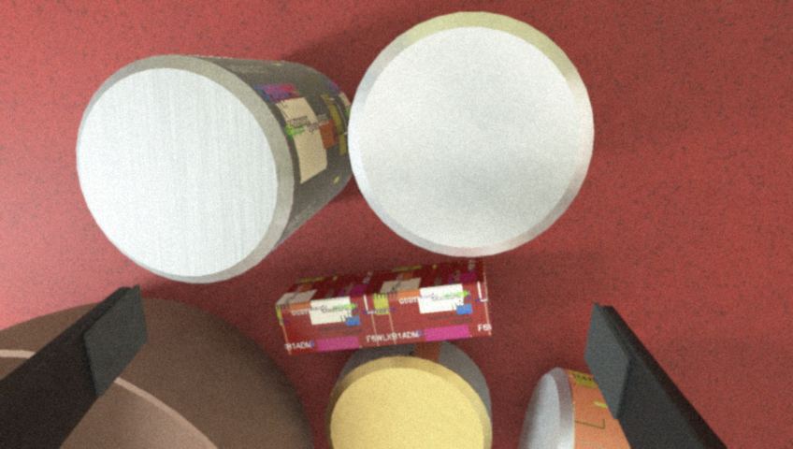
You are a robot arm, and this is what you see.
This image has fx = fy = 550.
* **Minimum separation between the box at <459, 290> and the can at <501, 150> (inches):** 1.6 inches
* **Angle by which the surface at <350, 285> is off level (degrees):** 90 deg
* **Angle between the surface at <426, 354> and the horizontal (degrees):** 90 deg
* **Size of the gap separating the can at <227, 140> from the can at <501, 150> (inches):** 0.8 inches
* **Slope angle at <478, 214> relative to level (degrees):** 0 deg
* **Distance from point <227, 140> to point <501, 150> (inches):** 3.2 inches
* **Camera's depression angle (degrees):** 73 deg
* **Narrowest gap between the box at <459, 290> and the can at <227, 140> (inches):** 1.5 inches
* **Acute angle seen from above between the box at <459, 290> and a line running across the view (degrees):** 10 deg
